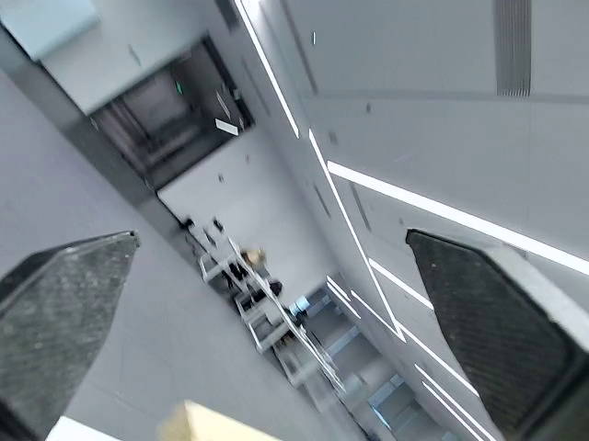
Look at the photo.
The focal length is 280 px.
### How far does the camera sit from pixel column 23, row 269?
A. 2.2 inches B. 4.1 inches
A.

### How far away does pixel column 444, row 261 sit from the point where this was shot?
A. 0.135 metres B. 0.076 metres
B.

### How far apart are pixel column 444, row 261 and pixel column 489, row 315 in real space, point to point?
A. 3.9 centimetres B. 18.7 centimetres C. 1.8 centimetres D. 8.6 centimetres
C.

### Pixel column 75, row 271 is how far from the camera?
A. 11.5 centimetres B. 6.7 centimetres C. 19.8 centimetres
B.

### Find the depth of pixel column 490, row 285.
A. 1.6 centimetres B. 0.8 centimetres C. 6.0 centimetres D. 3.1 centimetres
C.

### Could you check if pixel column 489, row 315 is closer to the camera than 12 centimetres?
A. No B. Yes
B.

